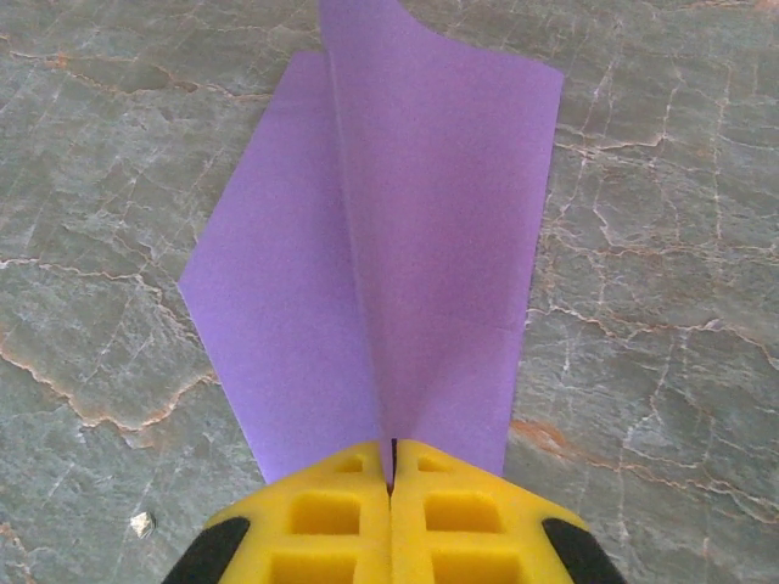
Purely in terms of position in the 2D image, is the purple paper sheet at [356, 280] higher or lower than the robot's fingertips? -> The purple paper sheet at [356, 280] is higher in the 2D image.
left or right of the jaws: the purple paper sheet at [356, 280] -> From what I can see, left.
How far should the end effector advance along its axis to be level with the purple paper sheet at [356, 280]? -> About 49 mm along the axis.
